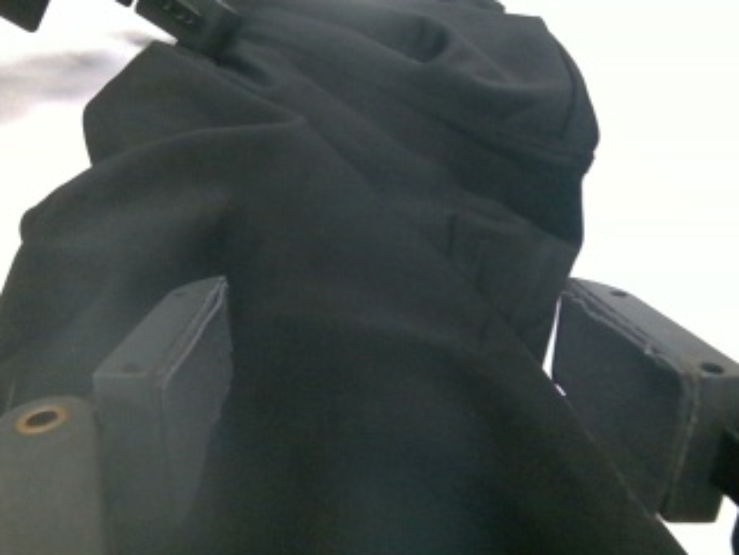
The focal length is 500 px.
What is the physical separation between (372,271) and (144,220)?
0.279ft

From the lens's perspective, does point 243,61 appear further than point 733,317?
Yes

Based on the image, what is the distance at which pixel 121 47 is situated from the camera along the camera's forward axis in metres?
0.234

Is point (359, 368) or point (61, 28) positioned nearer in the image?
point (359, 368)

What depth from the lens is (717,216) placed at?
0.624 ft

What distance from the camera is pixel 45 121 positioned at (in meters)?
0.205

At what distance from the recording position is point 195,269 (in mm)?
173

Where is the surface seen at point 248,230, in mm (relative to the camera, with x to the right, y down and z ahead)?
(-44, -17, 181)

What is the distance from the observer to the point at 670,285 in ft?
0.565

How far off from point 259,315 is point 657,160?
0.168 m

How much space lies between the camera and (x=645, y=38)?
25.2 cm

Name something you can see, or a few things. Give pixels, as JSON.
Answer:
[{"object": "garment", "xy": [345, 209]}]

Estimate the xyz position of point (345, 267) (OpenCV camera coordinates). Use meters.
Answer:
(-0.009, -0.004, 0.175)

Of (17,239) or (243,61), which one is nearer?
(17,239)

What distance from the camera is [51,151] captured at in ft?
0.642

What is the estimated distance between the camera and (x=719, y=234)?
0.186 metres

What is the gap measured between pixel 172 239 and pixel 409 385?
0.099 metres

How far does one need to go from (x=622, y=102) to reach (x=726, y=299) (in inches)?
3.94
